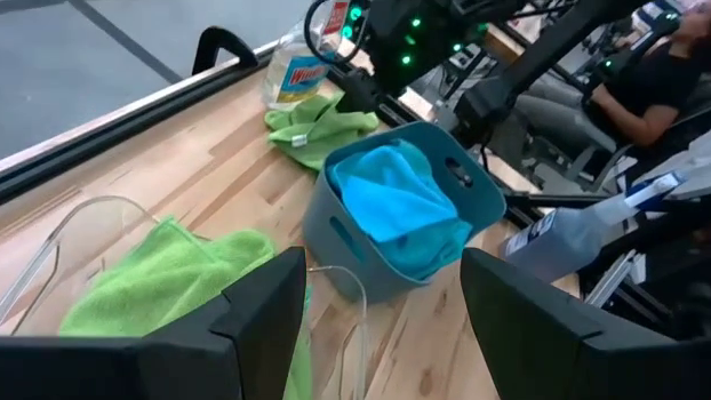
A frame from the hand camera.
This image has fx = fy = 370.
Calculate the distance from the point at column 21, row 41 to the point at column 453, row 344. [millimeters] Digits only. 1895
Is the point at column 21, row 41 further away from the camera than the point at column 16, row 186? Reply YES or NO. YES
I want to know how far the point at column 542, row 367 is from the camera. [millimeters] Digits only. 69
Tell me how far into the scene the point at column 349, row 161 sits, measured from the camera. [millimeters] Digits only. 464
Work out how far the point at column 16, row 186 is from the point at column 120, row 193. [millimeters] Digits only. 88
